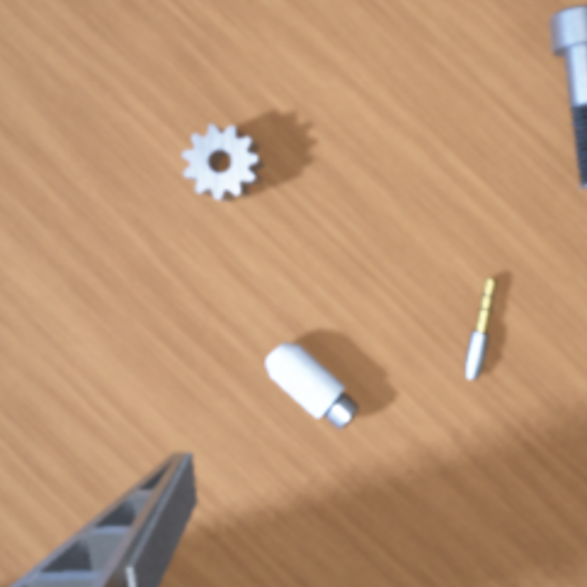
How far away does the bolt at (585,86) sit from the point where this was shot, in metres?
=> 0.343 metres
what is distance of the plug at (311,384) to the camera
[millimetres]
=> 379 millimetres
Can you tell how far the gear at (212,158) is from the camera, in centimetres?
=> 38.8 centimetres
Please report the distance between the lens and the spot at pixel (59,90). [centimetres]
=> 41.4 centimetres
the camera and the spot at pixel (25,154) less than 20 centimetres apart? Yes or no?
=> No
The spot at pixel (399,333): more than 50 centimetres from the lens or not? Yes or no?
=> No
